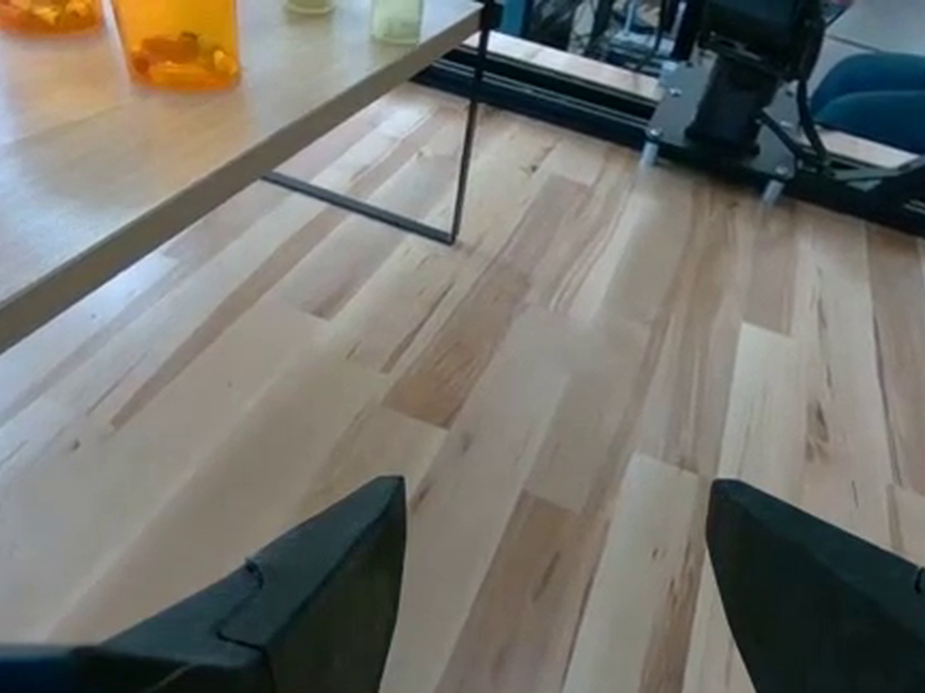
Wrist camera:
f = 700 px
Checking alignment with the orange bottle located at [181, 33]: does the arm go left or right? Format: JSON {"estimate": "left"}
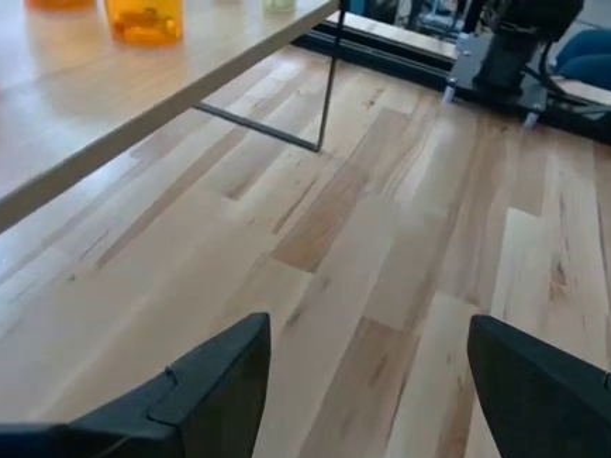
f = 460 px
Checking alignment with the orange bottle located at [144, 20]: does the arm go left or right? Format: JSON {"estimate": "left"}
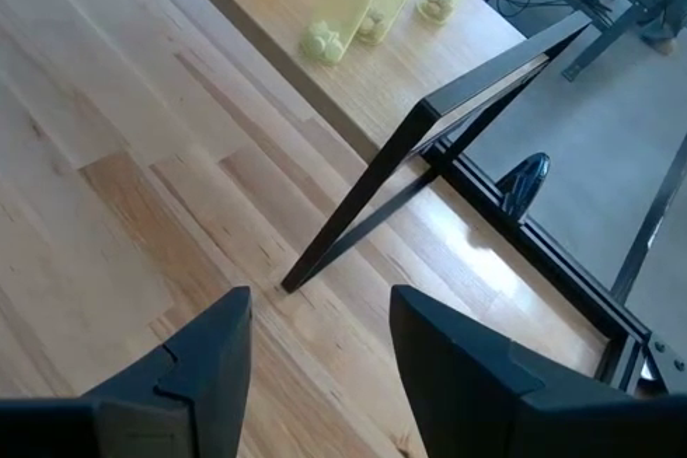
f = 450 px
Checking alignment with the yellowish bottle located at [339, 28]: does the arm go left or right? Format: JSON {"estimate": "right"}
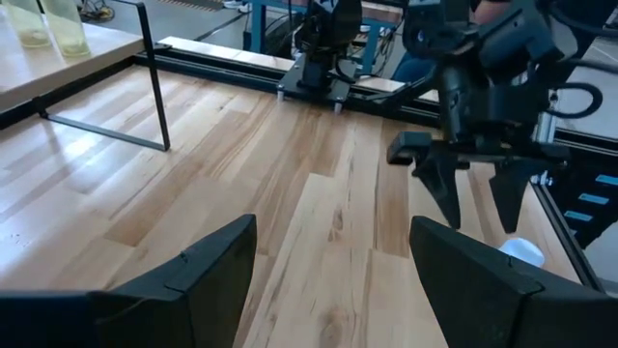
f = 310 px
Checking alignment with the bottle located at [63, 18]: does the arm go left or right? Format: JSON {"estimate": "left"}
